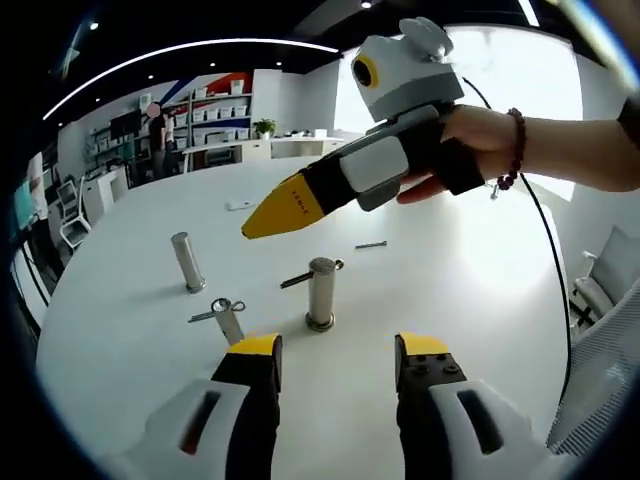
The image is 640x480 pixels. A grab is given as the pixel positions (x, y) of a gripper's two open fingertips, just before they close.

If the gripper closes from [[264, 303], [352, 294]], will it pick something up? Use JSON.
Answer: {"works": true}

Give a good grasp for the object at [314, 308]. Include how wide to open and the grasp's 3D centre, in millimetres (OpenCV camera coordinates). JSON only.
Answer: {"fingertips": [[270, 298], [346, 295]], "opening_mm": 61, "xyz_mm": [-20, 42, 164]}

